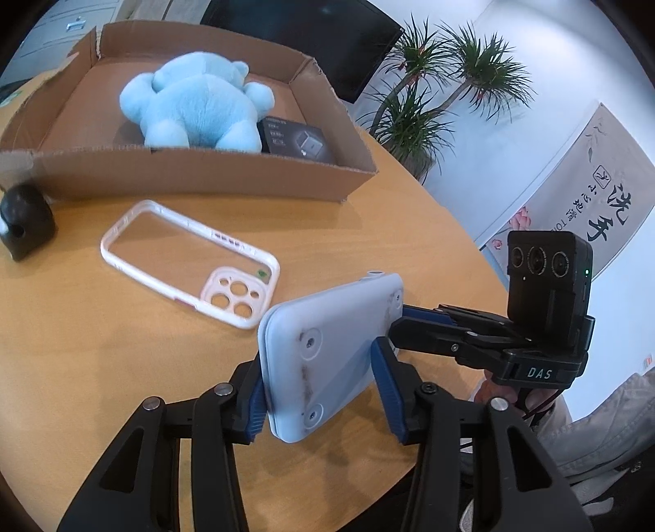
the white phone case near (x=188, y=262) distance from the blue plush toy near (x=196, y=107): 15.2 cm
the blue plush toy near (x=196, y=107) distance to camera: 18.0 cm
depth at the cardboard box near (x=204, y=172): 18.1 cm
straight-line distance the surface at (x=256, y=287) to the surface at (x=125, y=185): 14.1 cm
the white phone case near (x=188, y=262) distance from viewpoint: 16.9 cm
